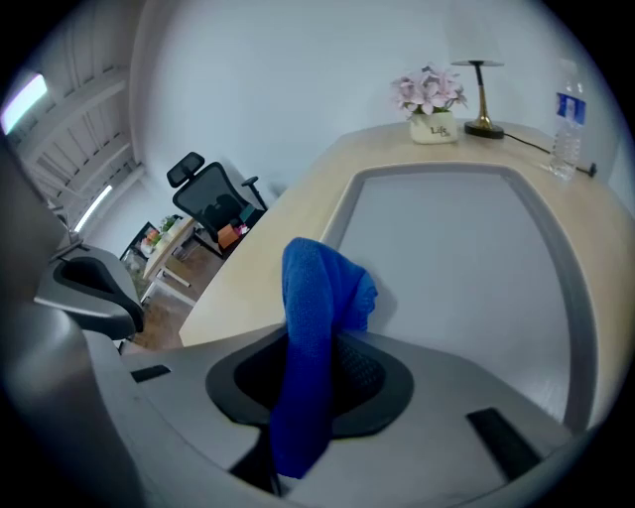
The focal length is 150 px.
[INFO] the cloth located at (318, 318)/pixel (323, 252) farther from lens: pixel (323, 252)
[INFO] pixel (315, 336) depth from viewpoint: 81 millimetres
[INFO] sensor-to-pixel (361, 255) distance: 144 millimetres
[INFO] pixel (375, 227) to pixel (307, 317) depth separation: 71 millimetres
